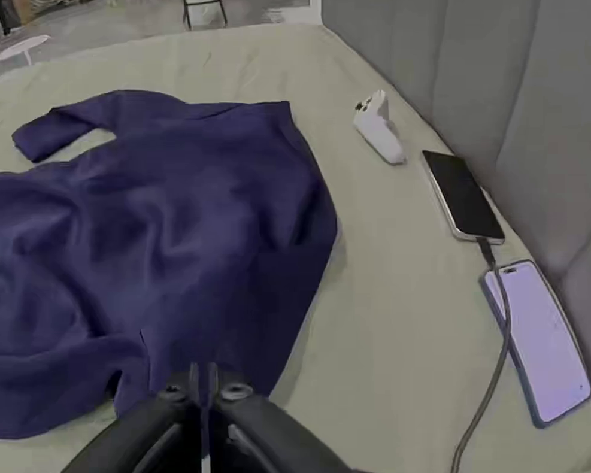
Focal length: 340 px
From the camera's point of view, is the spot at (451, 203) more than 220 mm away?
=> yes
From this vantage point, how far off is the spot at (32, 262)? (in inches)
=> about 10.5 in
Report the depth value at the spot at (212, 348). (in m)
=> about 0.233 m
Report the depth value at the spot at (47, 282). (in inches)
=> about 10.2 in
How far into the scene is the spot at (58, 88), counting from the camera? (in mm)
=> about 598 mm
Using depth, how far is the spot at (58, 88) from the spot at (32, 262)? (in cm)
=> about 57.2 cm
